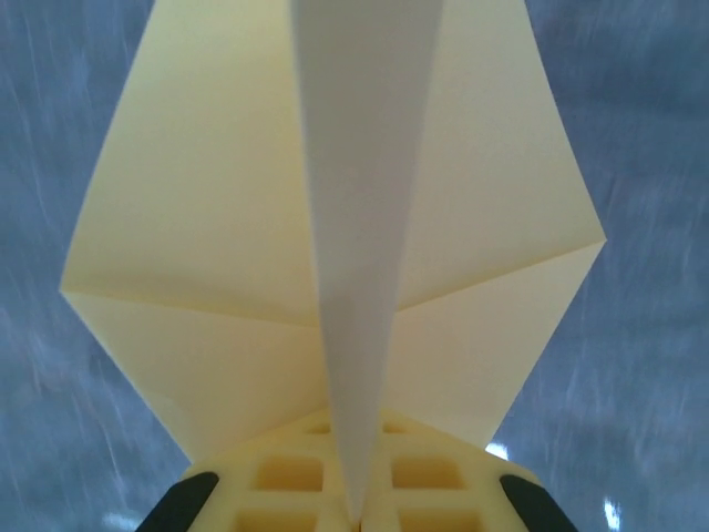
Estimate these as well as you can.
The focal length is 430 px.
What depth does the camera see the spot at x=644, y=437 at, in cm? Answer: That's 13.2 cm.
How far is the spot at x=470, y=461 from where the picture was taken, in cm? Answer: Somewhere near 6.7 cm.
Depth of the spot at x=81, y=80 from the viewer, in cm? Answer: 14.7 cm or so.
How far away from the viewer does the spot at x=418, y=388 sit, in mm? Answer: Somewhere near 88 mm.
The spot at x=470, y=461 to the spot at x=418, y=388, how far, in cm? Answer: The distance is about 2.2 cm.
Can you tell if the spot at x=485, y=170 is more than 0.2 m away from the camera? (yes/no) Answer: no
